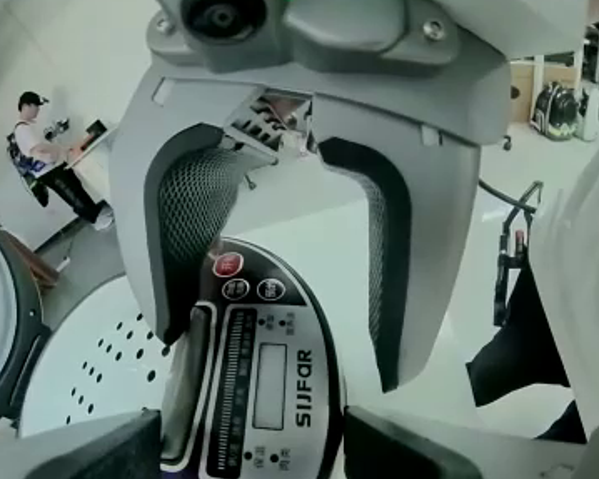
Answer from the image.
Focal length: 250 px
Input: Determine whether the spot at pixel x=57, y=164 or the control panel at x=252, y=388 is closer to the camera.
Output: control panel at x=252, y=388
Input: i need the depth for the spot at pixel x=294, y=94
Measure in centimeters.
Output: 8.8
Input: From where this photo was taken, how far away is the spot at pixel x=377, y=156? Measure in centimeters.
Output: 8.7
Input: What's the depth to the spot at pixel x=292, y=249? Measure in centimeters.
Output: 46.3
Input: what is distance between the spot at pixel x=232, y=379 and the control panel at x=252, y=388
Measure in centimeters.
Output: 1.0
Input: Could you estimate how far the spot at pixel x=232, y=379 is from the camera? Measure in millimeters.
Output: 100
